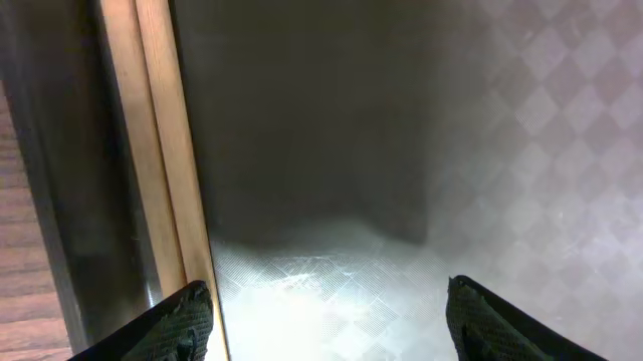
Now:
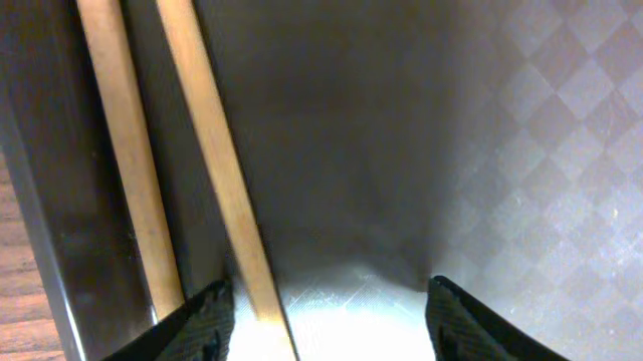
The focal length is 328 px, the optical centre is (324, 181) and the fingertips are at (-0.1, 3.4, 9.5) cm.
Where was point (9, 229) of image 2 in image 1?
[12, 231]
